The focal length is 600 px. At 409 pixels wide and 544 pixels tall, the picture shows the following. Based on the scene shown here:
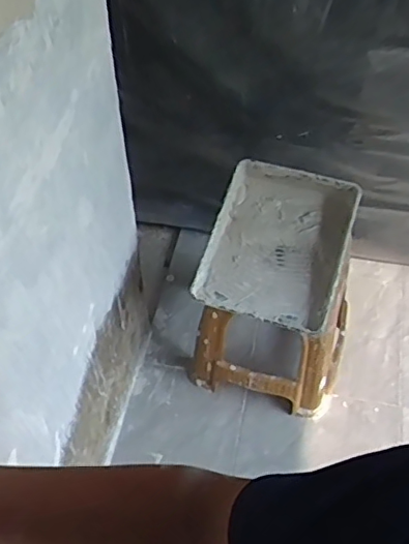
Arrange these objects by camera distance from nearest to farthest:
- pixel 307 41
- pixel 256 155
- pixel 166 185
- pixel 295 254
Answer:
pixel 307 41 → pixel 295 254 → pixel 256 155 → pixel 166 185

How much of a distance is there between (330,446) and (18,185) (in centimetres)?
99.1

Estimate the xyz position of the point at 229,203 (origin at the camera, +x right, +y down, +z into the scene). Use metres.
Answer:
(0.052, -0.145, 1.255)

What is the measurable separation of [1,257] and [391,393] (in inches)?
41.65

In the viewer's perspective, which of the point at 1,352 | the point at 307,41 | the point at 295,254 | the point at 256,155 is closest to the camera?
the point at 1,352

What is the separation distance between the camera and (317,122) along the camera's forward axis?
1.252m

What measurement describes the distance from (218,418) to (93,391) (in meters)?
0.334

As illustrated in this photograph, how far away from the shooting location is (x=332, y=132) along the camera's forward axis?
127.4 cm

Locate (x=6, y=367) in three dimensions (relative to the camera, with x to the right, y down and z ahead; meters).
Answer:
(-0.260, 0.126, 0.783)

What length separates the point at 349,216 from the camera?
1183 millimetres

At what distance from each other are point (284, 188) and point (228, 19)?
34.5cm

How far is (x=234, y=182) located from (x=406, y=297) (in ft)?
2.012

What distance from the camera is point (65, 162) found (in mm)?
847

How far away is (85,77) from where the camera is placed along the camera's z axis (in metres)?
0.864

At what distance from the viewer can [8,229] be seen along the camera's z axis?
0.714 metres

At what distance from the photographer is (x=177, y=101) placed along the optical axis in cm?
128.5

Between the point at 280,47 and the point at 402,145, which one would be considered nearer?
the point at 280,47

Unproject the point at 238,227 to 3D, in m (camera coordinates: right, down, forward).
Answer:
(0.071, -0.093, 1.232)

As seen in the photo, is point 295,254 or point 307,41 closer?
point 307,41

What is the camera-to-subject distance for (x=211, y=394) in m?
1.474

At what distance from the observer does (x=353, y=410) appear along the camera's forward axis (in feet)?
4.671

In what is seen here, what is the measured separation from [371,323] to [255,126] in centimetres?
62.0
